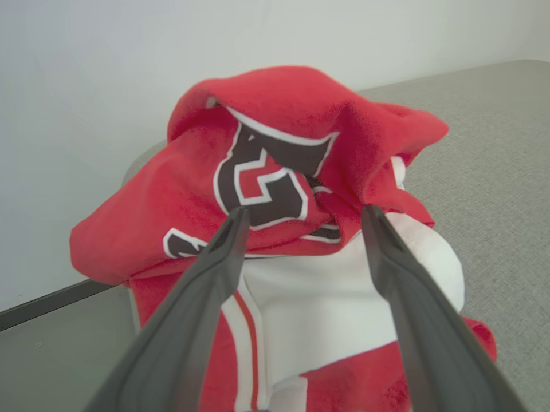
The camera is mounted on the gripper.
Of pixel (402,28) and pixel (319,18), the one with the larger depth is pixel (402,28).
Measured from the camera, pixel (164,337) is 6.5cm away.
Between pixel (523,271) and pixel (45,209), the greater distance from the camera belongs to pixel (45,209).
